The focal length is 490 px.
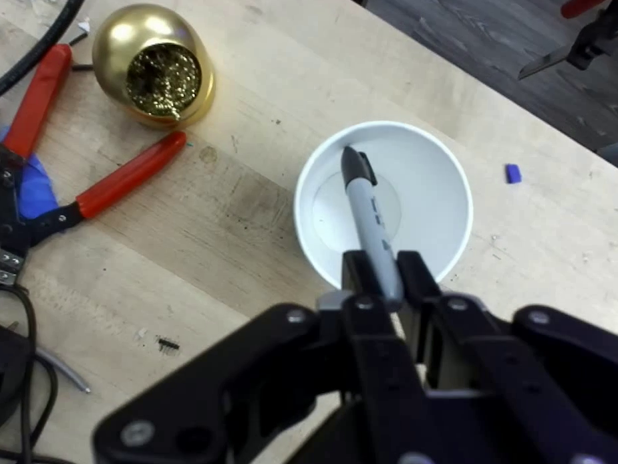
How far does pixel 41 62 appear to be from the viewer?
1.055 feet

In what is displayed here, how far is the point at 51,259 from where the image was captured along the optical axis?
341 millimetres

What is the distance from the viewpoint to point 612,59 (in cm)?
130.6

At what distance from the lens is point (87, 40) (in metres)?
0.335

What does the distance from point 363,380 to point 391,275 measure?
70 mm

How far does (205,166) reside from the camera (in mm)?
343

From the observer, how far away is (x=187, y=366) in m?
0.101

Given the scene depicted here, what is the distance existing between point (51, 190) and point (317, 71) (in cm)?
20.3

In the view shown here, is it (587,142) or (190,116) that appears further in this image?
(587,142)

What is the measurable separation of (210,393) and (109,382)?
0.295 metres

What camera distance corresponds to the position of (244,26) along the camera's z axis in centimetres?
34.0

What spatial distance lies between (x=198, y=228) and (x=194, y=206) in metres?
0.016

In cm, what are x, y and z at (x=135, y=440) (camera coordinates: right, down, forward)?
(-2.9, 3.5, 8.1)

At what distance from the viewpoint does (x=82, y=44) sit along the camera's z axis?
0.335 meters

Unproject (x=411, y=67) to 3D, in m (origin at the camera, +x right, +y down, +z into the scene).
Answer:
(0.072, -0.115, 0.347)

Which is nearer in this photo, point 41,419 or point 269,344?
point 269,344

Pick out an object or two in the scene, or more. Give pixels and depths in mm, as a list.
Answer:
- black cap (357, 164): 203 mm
- marker (372, 219): 179 mm

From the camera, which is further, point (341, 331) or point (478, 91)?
point (478, 91)
